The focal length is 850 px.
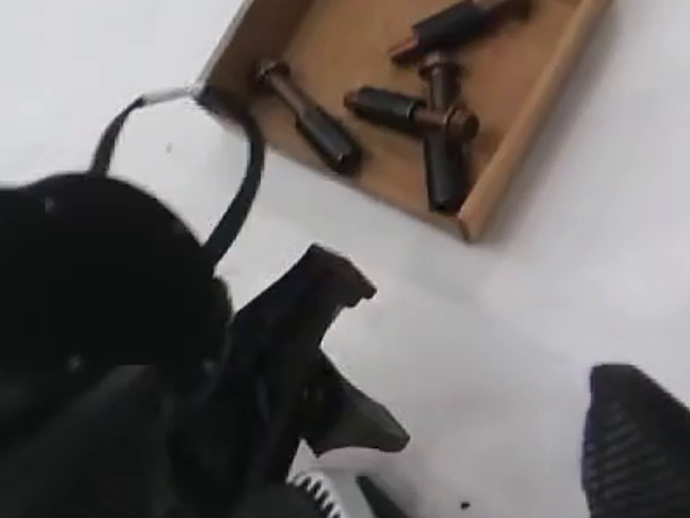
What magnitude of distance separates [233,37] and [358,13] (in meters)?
0.072

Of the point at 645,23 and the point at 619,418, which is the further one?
the point at 645,23

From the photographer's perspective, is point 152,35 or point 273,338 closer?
point 273,338

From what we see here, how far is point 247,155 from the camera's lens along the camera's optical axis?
1.445 feet

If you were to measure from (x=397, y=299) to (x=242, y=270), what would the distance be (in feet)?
0.265

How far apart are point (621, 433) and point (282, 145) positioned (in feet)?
1.098

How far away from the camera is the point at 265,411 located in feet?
0.852

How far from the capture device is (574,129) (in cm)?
39.2

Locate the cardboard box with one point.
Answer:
(553, 87)

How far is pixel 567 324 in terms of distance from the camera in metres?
0.370

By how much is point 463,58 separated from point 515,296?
0.405ft

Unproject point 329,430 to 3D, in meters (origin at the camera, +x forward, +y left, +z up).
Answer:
(0.281, 0.005, -0.055)

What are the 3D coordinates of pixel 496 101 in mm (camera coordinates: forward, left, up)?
(405, -73, 76)

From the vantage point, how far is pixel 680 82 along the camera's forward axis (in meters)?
0.382

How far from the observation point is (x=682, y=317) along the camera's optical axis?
0.357 m

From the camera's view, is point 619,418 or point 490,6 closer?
point 619,418

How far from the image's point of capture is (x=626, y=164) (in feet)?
1.247

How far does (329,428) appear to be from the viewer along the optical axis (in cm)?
28.1
